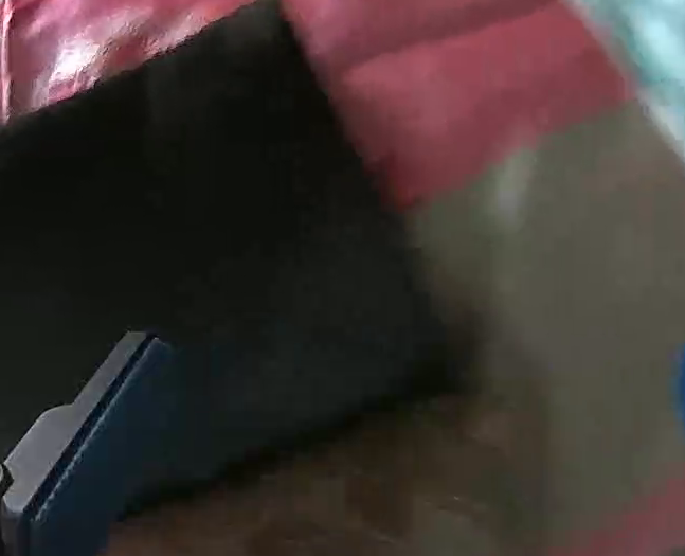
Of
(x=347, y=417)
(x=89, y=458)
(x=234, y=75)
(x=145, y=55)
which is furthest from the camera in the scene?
(x=145, y=55)

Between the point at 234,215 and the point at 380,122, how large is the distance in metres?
0.06

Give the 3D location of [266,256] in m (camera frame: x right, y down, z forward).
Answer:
(-0.020, -0.005, 0.168)

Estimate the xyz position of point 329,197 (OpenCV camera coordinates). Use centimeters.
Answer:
(-0.3, -2.1, 17.1)

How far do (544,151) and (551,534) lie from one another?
0.11m

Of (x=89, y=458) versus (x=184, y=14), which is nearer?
(x=89, y=458)

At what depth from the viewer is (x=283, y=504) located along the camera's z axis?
0.17 m

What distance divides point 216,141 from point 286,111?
2.2 cm

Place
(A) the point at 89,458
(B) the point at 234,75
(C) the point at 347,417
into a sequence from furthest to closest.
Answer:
(B) the point at 234,75, (C) the point at 347,417, (A) the point at 89,458

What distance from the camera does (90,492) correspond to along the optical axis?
0.09m

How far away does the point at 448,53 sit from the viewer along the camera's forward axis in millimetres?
202

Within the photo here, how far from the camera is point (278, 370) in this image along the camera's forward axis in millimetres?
159

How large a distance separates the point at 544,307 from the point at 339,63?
10.4 cm

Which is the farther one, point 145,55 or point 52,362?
point 145,55

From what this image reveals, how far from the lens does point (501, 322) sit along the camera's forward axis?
17.0cm

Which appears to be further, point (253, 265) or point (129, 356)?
point (253, 265)

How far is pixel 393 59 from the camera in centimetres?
20.5

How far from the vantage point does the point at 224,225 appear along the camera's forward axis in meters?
0.17

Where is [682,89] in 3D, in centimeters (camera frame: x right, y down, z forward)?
(10.9, -5.8, 18.3)

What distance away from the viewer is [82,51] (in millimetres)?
226

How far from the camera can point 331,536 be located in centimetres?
16.4

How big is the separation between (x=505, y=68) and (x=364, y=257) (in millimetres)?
83

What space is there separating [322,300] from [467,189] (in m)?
0.06
